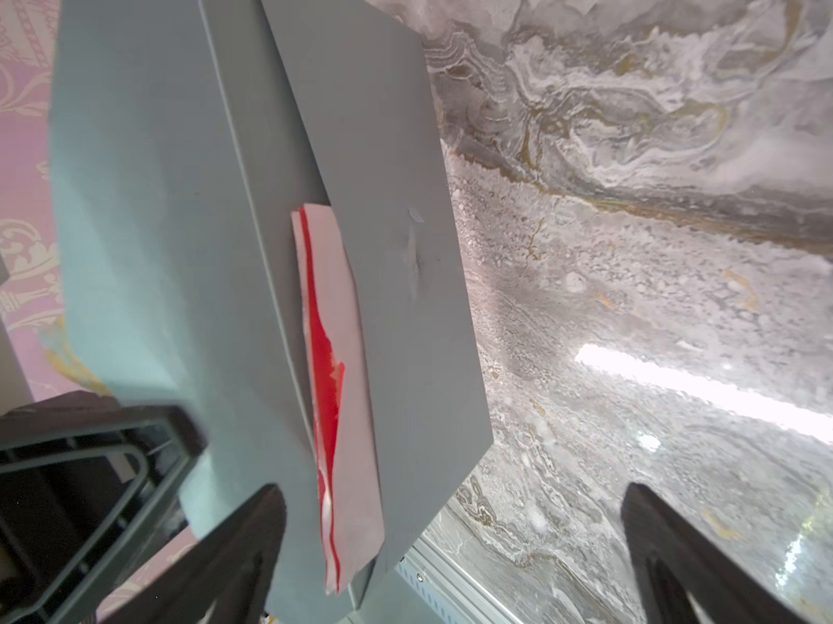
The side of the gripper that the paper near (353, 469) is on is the left.
